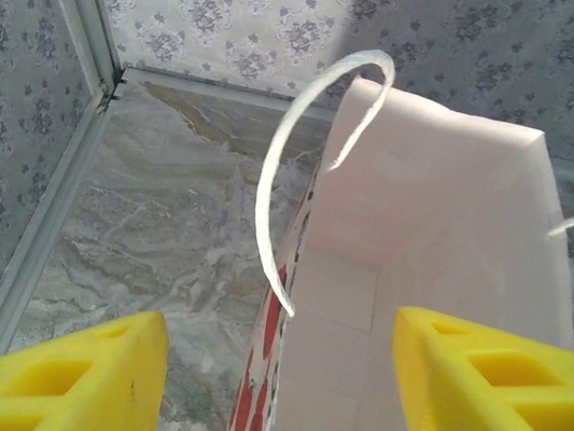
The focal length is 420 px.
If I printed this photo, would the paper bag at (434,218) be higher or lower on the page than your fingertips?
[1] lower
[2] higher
2
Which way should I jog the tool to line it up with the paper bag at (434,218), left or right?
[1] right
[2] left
1
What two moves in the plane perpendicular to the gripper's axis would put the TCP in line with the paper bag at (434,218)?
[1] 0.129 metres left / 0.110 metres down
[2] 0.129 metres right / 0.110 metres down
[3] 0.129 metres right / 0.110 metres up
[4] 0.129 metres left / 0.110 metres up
2
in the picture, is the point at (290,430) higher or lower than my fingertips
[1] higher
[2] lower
2
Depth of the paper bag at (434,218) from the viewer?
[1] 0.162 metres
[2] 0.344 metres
2
